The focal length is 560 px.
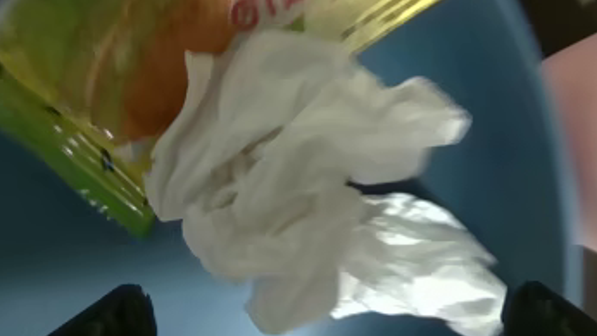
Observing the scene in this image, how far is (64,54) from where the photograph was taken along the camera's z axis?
11.0 centimetres

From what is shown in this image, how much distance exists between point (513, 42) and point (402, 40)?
24 millimetres

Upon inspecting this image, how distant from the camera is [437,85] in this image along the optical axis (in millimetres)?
123

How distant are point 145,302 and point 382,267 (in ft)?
0.18

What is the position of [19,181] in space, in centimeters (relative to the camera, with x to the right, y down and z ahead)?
(-6.8, 0.3, 14.1)

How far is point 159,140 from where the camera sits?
0.12 meters

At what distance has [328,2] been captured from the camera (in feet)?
0.37

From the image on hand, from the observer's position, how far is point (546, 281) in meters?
0.12

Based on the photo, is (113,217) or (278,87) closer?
(278,87)

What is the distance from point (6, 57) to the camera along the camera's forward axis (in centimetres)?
10.9

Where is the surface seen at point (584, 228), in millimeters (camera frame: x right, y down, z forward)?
(68, 14, 132)

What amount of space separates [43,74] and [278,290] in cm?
6.3

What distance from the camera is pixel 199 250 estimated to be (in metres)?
0.12

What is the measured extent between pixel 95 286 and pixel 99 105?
1.97 inches

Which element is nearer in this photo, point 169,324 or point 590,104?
point 590,104

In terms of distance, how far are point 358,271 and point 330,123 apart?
3.8 centimetres

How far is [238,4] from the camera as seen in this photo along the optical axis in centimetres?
11.7

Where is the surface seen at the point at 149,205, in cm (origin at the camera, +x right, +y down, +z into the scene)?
(-3.4, 0.9, 13.3)

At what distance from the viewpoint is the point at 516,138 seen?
11.8cm

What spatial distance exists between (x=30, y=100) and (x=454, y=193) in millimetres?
94
